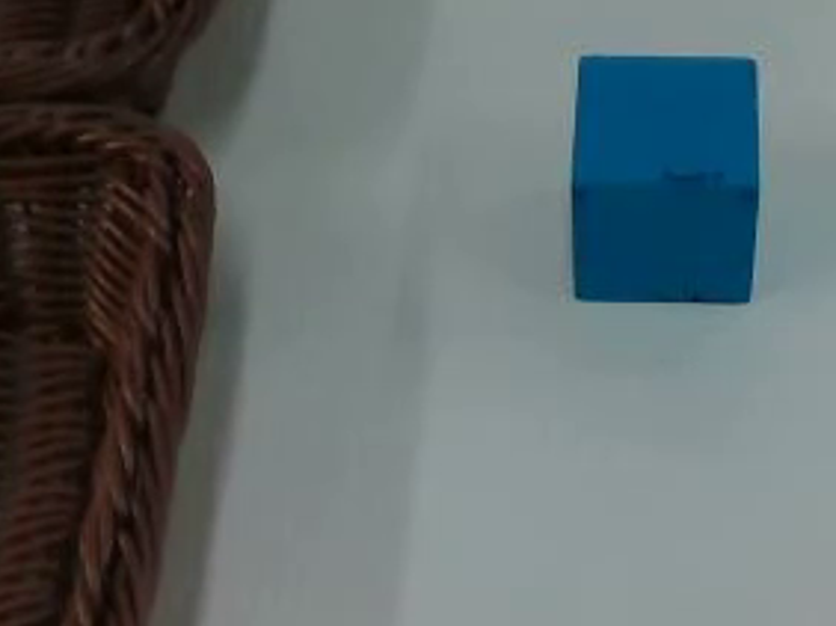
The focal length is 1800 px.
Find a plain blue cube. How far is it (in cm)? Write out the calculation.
Pixel: (668, 167)
Edge pixels: (665, 57), (665, 301)
Size in the image = 301 - 57 = 244 px
Physical size ≈ 6.6 cm
Depth = focal length · physical size / size in the image = 1800 · 6.6 / 244 = 48.7 cm
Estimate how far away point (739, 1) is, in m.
0.58
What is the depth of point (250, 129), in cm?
54.6
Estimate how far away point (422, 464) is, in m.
0.47
